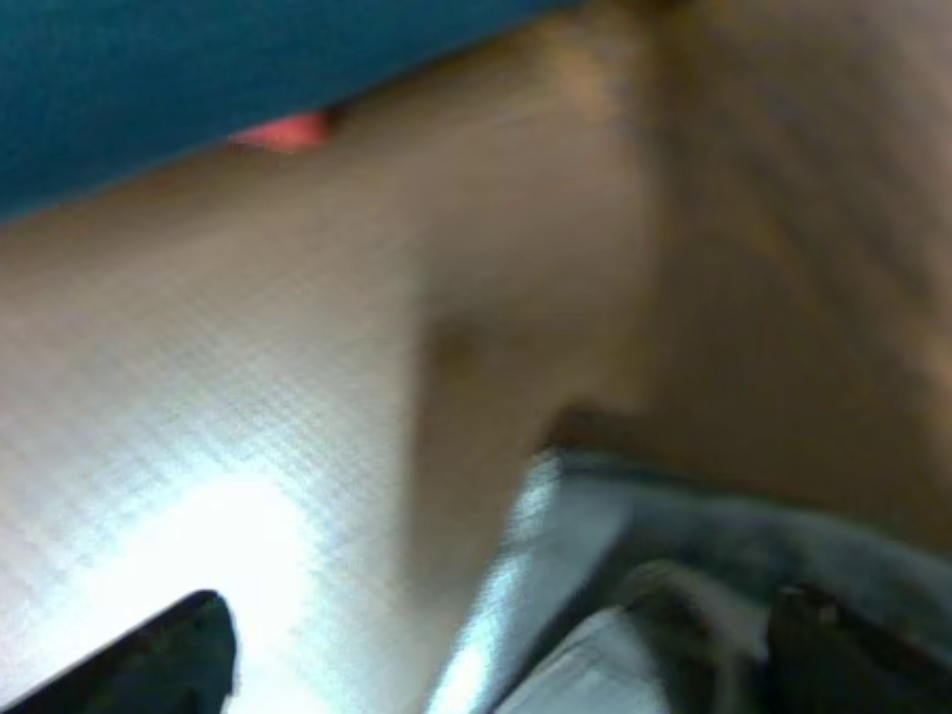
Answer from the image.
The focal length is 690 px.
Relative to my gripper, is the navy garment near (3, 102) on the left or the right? Left.
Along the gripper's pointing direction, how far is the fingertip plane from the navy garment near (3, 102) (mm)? About 6 mm.
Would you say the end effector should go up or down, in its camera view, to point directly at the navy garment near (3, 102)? Up.
